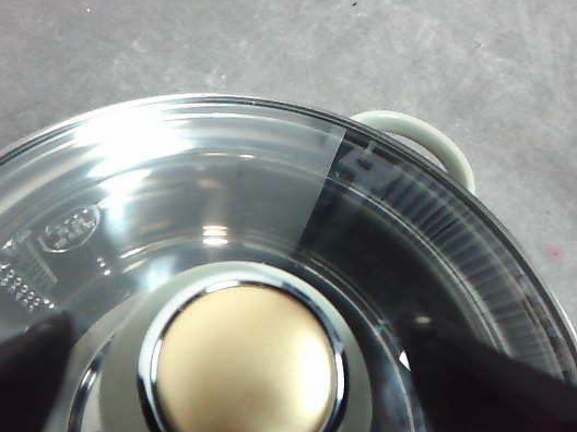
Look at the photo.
Seen from the wrist camera, the knob at x=244, y=378 is offset from the fingertips by 2mm to the right.
